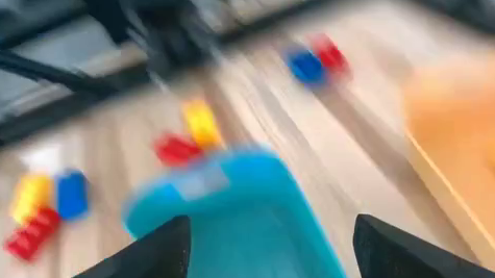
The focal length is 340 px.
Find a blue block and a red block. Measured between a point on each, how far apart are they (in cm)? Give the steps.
Blue block: at (72, 181), depth ≈ 42.3 cm
Red block: at (176, 149), depth ≈ 41.4 cm
Offset across the image ≈ 14.0 cm
Depth offset = 42.3 - 41.4 = 0.9 cm
Distance = √(offset across the image² + depth offset²) = √(14.0² + 0.9²) = 14.0 cm
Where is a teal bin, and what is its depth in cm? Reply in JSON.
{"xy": [264, 262], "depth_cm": 30.6}
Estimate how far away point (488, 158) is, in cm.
31.4
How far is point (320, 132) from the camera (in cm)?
39.6
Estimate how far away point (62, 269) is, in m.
0.37
